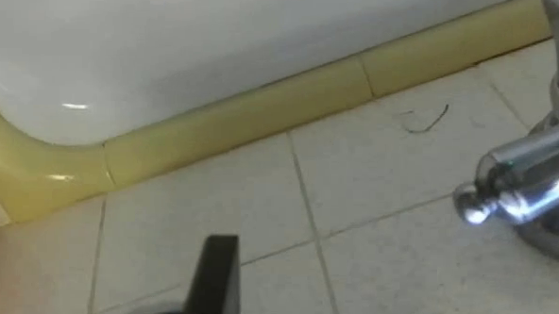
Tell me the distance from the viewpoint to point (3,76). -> 37.1 centimeters
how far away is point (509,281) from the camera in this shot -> 26.0 centimeters
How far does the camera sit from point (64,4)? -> 38.9 centimeters
